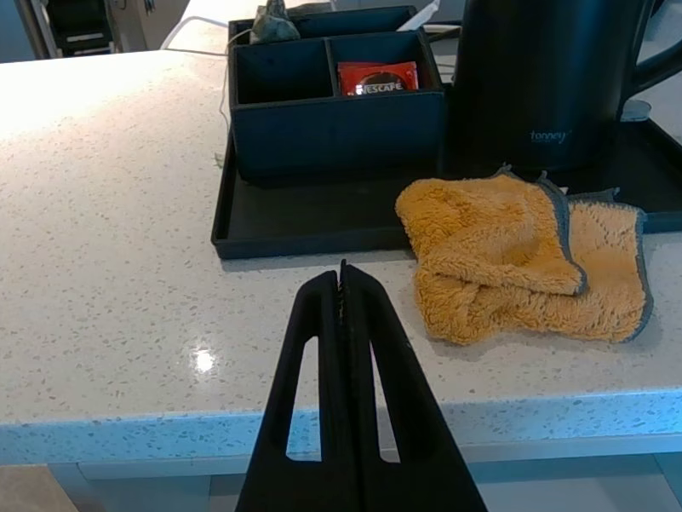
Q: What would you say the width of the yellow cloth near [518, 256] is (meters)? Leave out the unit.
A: 0.14
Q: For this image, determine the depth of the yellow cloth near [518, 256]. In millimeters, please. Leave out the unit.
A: 315
